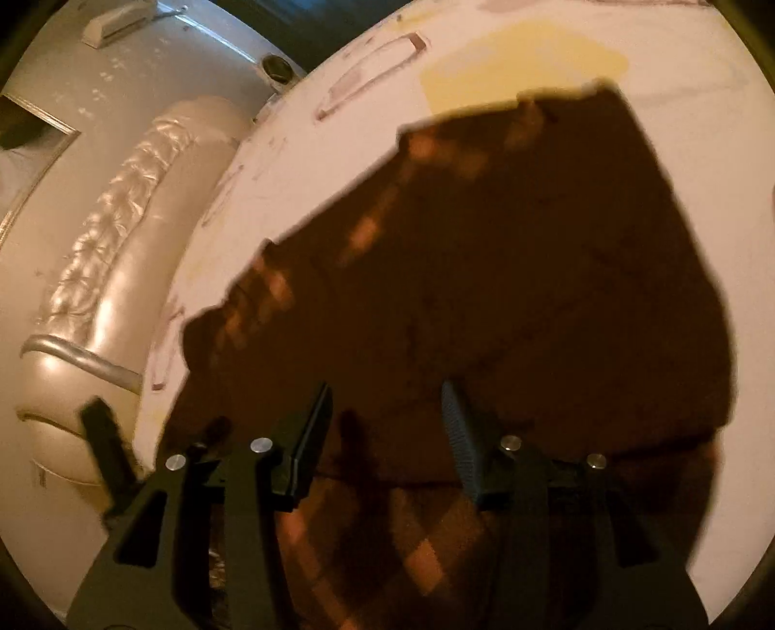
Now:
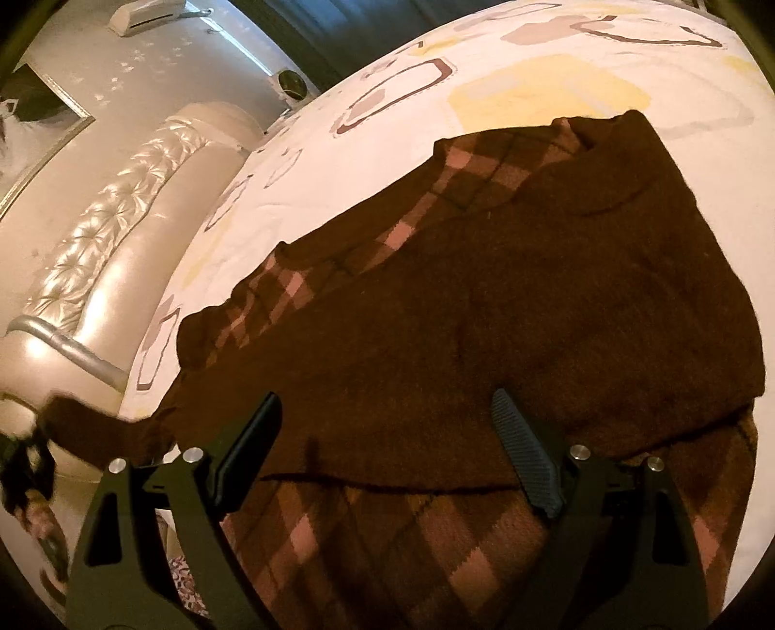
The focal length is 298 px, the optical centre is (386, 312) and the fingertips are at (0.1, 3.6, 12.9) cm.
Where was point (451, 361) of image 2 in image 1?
[403, 358]
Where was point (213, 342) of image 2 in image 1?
[213, 343]
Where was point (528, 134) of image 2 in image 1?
[490, 113]
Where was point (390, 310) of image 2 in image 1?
[353, 309]
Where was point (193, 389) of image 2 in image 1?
[202, 389]
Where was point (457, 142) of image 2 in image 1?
[420, 127]
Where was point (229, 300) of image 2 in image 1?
[223, 300]
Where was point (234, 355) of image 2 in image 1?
[233, 356]
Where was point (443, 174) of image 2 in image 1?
[406, 163]
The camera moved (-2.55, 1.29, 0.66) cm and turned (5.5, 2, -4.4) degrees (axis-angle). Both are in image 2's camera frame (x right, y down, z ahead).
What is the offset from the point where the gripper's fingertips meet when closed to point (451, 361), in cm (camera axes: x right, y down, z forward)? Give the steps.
In image 1: (403, 358)
Lens distortion: small
With the camera's turn undone = (403, 358) rotated by (-5.5, -2, 4.4) degrees = (388, 389)
Parallax in x = 388 - 451 = -63 px
Pixels from centre = 388 - 386 = 2 px
Depth = (focal length * move right - pixels from centre * move ahead) / parallax = (298 * (-2.55) - 2 * 0.66) / (-63) = (-759.9 - 1.32) / (-63) = -761.22 / (-63) = 12.1 cm
Right of the camera = (x - centre x) * depth / focal length = (451 - 386) * 12.1 / 298 = 2.6 cm
Down from the camera = (y - centre y) * depth / focal length = (361 - 312) * 12.1 / 298 = 2.0 cm
From the fingertips = (right, down, depth) - fingertips = (2.6, 2.0, 12.1) - (0.1, 3.6, 12.9) = (2.5, -1.6, -0.8) cm
Between the fingers? maybe
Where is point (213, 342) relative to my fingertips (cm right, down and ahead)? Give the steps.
In image 1: (213, 343)
Lens distortion: too large to triangulate
Estimated depth ≈ 27.0 cm
Right of the camera ≈ -18.0 cm
Down from the camera ≈ 3.1 cm
From the fingertips = (right, down, depth) - fingertips = (-18.0, 3.1, 27.0) - (0.1, 3.6, 12.9) = (-18.1, -0.5, 14.1) cm
Between the fingers? no
